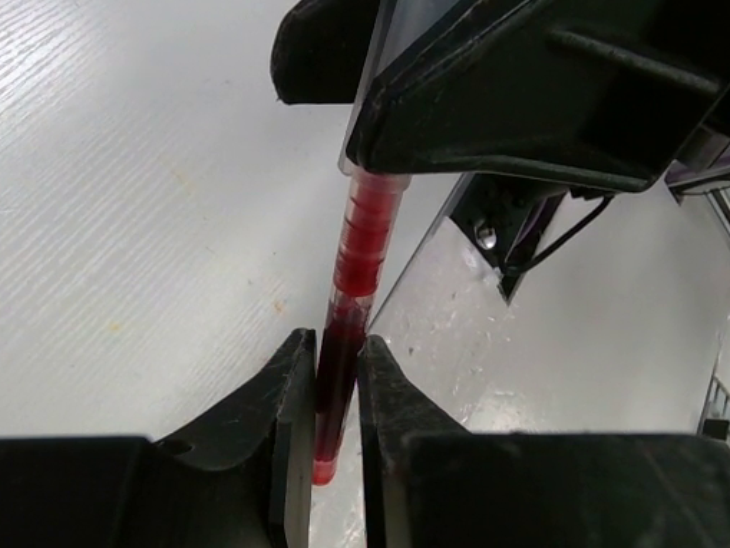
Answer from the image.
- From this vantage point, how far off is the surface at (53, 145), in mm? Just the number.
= 314
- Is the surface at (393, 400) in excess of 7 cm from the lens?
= Yes.
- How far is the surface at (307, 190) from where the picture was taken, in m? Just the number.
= 0.415
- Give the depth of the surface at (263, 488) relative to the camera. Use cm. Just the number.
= 6.9
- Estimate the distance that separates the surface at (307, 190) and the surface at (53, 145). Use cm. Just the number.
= 16.8
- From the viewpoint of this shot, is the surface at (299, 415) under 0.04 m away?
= No.
